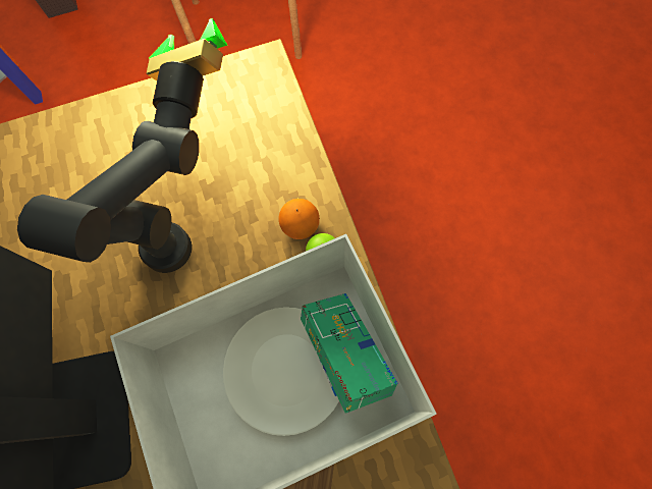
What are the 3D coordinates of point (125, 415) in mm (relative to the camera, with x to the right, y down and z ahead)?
(-356, 304, 822)

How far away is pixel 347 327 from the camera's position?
0.78 metres

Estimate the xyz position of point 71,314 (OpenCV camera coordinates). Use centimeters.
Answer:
(-49.4, 13.6, 89.6)

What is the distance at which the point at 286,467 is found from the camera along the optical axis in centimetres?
79.3

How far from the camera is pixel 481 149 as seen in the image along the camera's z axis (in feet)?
5.56

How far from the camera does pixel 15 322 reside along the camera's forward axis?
2.285ft

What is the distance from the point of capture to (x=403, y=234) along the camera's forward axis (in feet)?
5.23

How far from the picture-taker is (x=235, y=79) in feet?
3.51

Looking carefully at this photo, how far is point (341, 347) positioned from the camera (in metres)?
0.75

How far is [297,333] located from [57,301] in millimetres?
481

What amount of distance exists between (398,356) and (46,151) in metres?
0.88

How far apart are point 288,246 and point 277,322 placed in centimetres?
15.8

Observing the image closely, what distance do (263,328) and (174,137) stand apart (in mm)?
371

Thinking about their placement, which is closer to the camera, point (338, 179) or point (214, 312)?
point (214, 312)

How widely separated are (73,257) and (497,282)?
1293 mm

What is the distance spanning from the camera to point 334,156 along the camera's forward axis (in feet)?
5.59

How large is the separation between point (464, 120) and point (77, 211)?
4.850 ft

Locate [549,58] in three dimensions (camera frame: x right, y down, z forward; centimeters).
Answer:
(86.7, -72.1, 182.0)

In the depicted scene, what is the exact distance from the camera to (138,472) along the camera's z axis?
799mm
